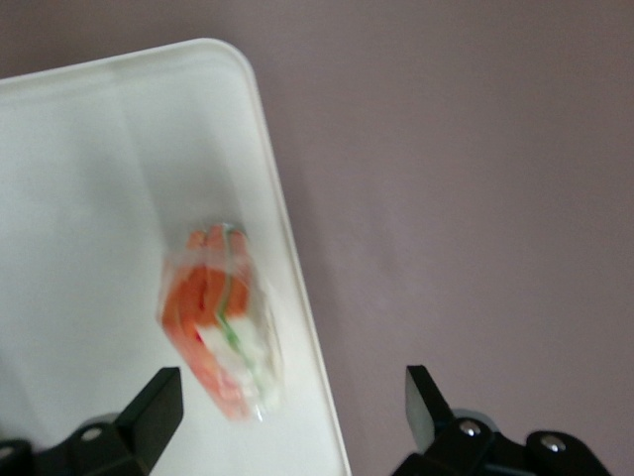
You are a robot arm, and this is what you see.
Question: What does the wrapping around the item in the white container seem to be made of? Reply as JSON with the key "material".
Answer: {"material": "clear plastic"}

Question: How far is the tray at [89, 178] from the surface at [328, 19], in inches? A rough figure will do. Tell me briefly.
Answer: Approximately 8 inches.

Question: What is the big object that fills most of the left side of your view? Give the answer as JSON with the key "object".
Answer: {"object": "white tray"}

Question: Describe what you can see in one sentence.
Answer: A clear-wrapped item that looks like an orange and white sandwich with a strip of green lies in a white tray on a plain mauve-grey surface, with the two black fingers of my gripper at the bottom.

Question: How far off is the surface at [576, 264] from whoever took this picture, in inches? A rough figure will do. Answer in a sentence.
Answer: It's roughly 12 inches from the lens.

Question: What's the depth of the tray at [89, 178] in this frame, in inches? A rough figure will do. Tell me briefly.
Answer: 11 inches, roughly.

